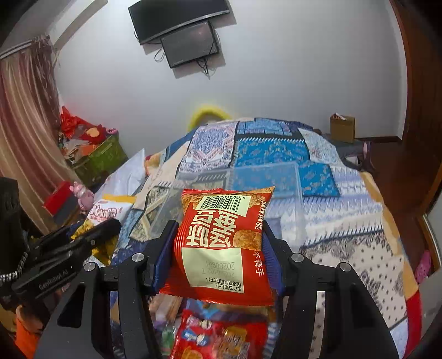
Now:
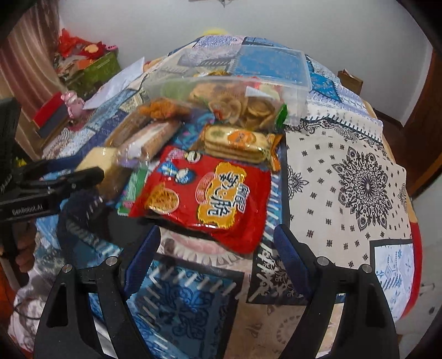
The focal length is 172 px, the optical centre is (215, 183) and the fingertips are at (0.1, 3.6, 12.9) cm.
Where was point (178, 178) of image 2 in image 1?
[198, 342]
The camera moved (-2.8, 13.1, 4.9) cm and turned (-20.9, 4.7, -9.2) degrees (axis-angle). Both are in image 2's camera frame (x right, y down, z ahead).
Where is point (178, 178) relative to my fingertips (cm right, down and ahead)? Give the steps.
Same point in image 1: (198, 342)
Lens distortion: too large to triangulate
Depth ≈ 14.8 cm
Right of the camera = (x − centre x) × depth ÷ focal length = (178 − 215) × 14.8 ÷ 172 = -3.2 cm
Down from the camera = (y − centre y) × depth ÷ focal length = (178 − 183) × 14.8 ÷ 172 = -0.4 cm
Offset = (right, down, depth) − fingertips = (-3.2, -0.4, 14.8) − (0.1, 3.6, 12.9) = (-3.3, -4.0, 1.9) cm
Is that point where the fingertips would close? no
